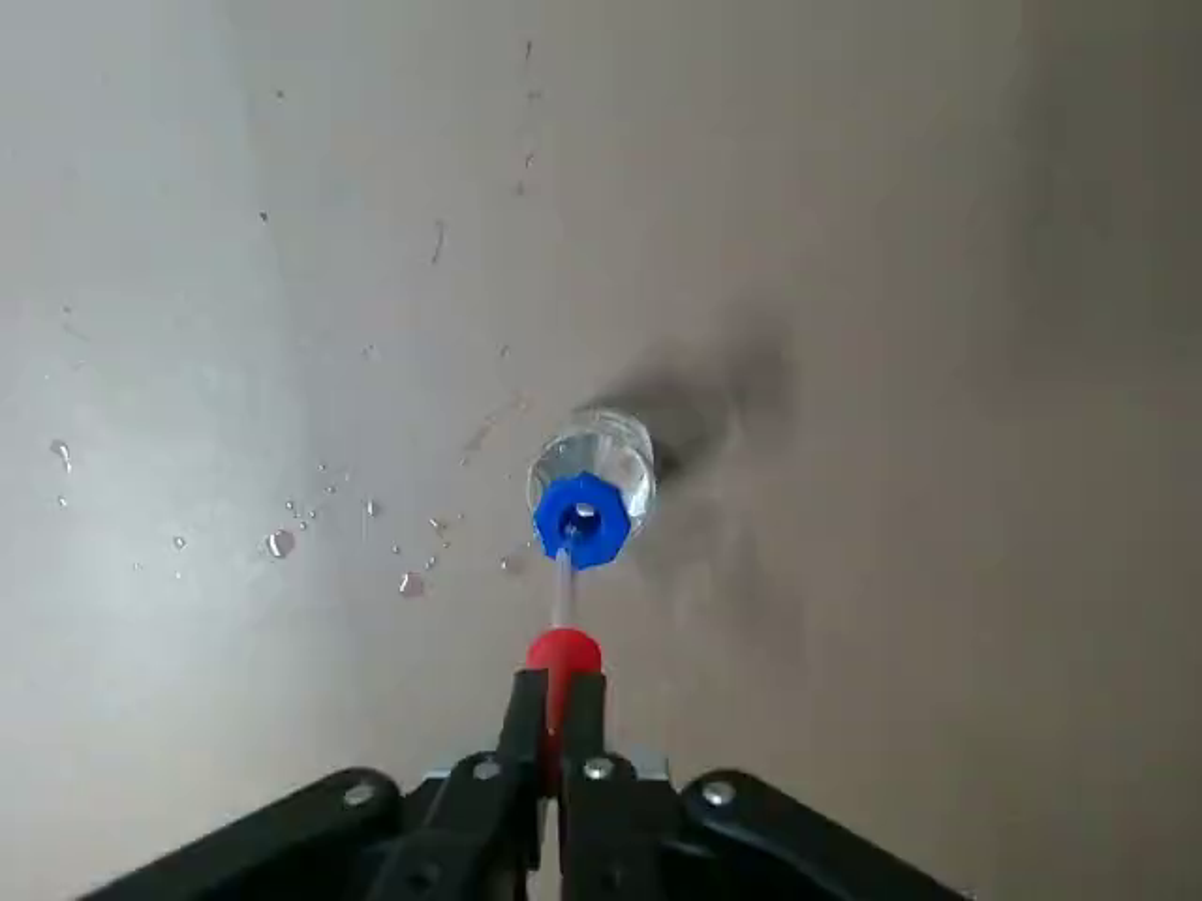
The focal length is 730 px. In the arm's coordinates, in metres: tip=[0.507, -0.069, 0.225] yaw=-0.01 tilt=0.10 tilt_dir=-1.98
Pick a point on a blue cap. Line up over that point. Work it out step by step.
Blue cap: at (581, 519)
Going straight down, the gripper lands at: (593, 535)
Gap right in the image ≈ -0.005 m
Gap up in the image ≈ 0.004 m
Image right, in the arm's axes = (cos(yaw), sin(yaw)) = (cos(-0.01), sin(-0.01)) = (1.000, -0.010)
Image up, in the arm's axes = (-sin(yaw), cos(yaw)) = (0.010, 1.000)
Move = gap right × image right + gap up × image up = -0.005 × (1.000, -0.010) + 0.004 × (0.010, 1.000) = (-0.005, 0.004) m
Goal = tip + move = (0.507, -0.069) + (-0.005, 0.004) = (0.502, -0.065) m
Distance to move = √((-0.005)² + 0.004²) = 0.006 m
Lined up already (within 0.02 m)? 0.006 < 0.02, so yes
